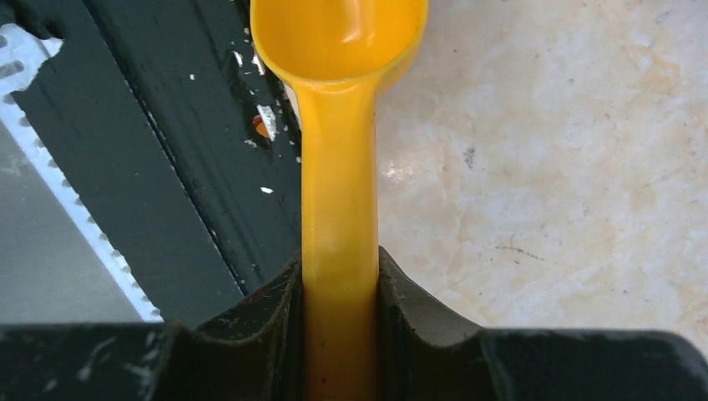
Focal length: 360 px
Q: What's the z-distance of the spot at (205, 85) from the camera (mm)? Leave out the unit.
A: 171
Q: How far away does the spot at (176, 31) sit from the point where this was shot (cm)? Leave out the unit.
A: 16.1
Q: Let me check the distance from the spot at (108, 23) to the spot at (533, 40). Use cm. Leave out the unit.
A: 19.4
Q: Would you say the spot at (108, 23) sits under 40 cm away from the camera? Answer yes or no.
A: yes
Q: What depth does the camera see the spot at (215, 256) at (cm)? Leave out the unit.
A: 20.1
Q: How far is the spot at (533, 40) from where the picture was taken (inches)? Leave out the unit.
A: 6.6
